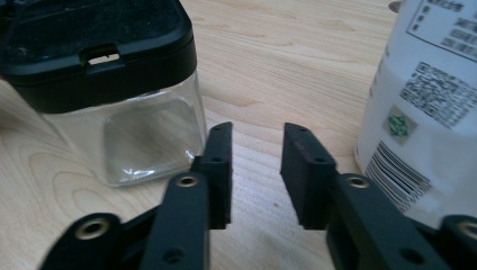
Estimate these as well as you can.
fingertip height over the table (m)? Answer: 0.040
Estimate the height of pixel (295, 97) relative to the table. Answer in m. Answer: 0.000
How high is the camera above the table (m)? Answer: 0.131
